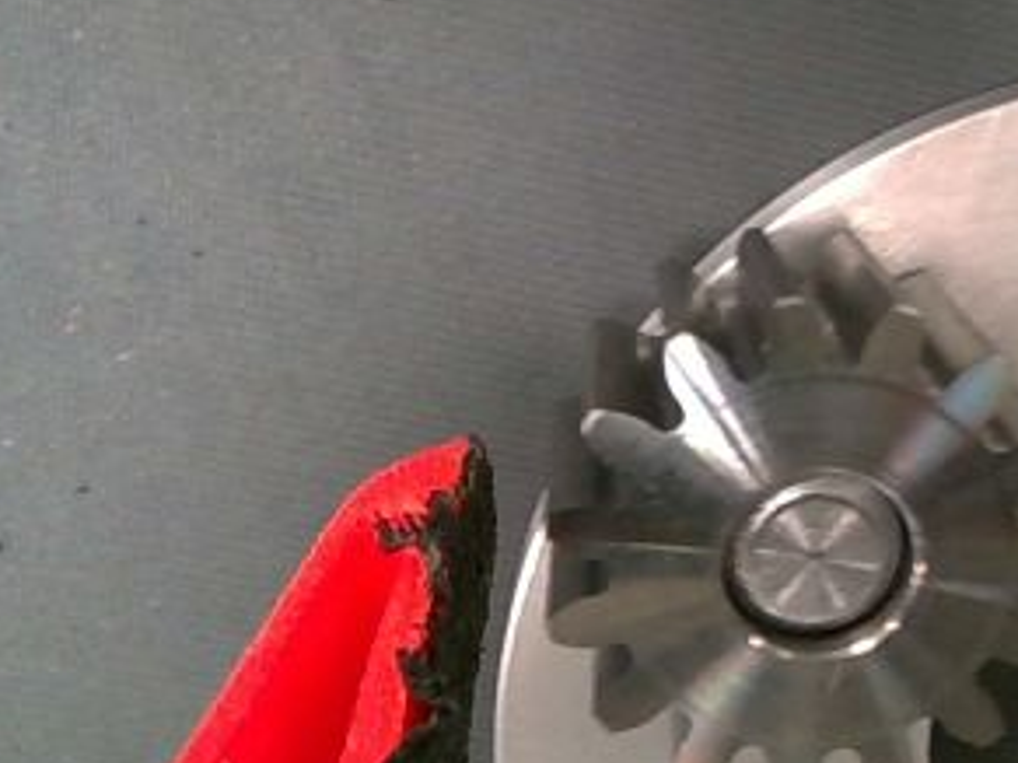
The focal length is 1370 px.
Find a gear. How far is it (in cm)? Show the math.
Location: (799, 568)
Endpoints: (595, 683), (1008, 382)
Span in pixels = √((1008 − 595)² + (683 − 382)²) = 511 px
Real span ≈ 3.8 cm
Depth = focal length × real span / span in pixels = 1370 × 3.8 / 511 = 10.2 cm
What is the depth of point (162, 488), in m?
0.131
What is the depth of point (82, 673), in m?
0.134
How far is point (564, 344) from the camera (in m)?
0.132
